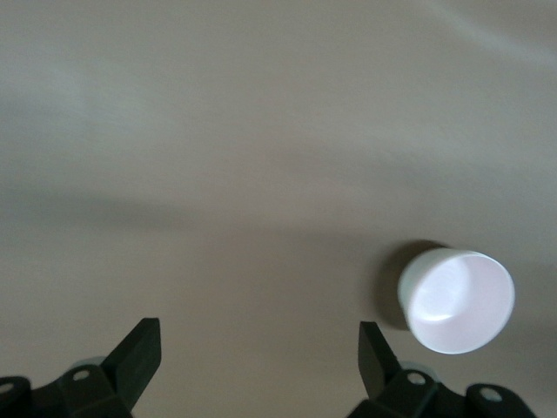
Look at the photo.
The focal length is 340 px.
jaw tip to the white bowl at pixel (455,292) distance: 0.317 m.
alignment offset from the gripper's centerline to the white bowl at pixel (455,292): Right 0.215 m / down 0.051 m.
